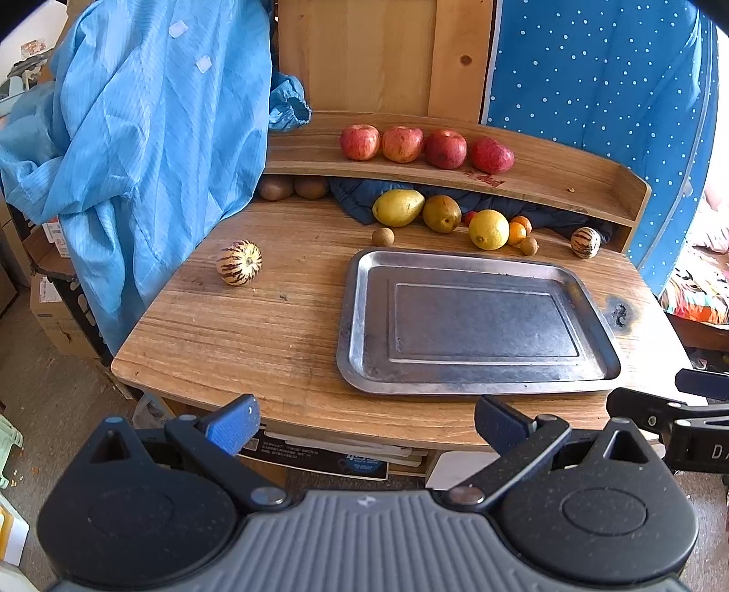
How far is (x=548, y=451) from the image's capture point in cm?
7.5

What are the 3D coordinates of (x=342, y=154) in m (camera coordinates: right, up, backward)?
(-0.041, 0.261, -0.502)

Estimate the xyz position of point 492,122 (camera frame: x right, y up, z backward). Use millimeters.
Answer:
(210, 326, -472)

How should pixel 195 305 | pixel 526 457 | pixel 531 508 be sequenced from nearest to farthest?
pixel 531 508 < pixel 526 457 < pixel 195 305

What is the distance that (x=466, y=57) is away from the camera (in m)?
0.399

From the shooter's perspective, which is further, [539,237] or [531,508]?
[539,237]

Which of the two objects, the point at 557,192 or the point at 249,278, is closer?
the point at 249,278

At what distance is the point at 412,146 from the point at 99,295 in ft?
1.611

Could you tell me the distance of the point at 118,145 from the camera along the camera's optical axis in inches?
10.02

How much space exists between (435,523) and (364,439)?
212 mm

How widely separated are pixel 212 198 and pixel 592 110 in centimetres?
64.2

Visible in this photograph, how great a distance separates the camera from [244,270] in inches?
13.49

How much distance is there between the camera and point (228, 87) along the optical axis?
0.391 m

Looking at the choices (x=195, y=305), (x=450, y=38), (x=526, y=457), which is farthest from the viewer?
(x=450, y=38)

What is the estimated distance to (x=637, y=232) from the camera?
1.672 ft

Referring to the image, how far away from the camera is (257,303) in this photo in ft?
1.141

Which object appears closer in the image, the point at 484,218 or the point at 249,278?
the point at 249,278

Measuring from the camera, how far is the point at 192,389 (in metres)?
0.266

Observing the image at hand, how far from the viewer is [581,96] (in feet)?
1.272

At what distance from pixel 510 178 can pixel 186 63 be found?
1.648ft

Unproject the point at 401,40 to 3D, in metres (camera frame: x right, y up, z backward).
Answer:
(0.054, 0.437, -0.401)

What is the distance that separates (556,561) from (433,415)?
230mm

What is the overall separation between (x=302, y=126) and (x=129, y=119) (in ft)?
1.057
